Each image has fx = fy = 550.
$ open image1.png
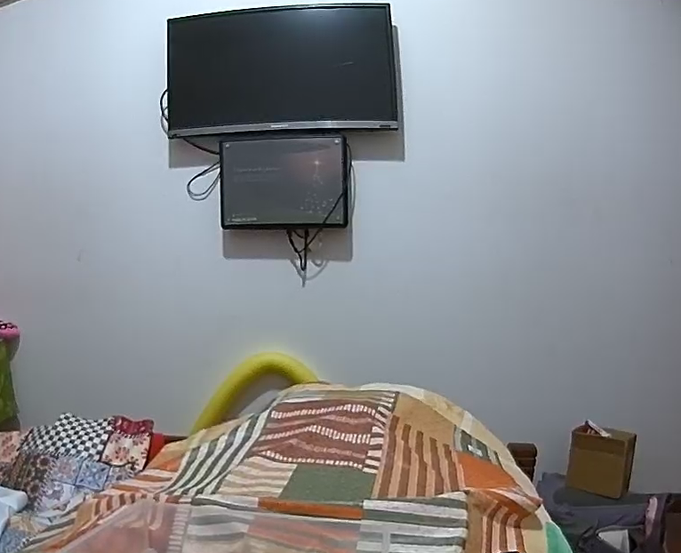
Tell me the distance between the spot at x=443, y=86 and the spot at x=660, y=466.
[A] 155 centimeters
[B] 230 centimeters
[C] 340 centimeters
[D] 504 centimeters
A
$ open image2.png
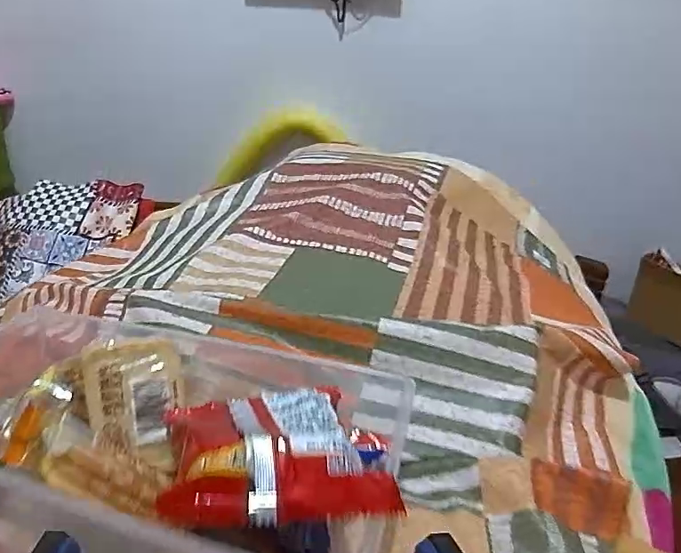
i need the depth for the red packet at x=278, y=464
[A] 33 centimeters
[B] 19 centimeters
B
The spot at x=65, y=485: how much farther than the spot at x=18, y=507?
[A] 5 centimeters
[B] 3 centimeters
B
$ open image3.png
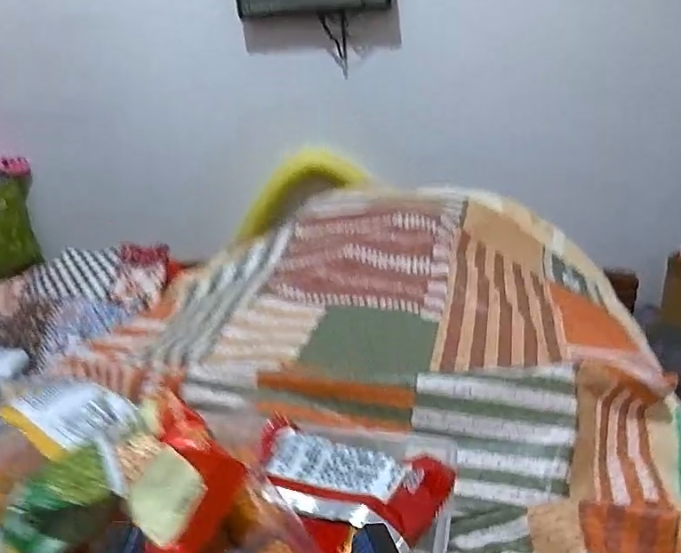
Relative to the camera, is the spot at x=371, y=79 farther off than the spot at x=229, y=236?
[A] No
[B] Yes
A
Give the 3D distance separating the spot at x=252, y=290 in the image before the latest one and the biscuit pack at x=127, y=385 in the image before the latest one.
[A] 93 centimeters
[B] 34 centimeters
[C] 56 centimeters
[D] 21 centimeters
D
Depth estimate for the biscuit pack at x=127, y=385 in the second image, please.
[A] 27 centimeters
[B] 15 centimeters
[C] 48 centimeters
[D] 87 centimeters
A
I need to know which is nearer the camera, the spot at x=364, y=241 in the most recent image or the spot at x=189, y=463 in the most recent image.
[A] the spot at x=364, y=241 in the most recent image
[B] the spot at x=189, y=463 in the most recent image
B
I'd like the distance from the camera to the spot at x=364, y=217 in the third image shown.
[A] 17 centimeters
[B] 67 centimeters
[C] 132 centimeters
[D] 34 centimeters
B
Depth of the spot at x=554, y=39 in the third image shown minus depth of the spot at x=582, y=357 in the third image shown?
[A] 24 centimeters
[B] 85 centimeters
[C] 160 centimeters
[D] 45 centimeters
B
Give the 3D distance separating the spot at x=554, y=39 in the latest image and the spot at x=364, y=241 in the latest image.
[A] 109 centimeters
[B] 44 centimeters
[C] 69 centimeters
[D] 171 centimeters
A
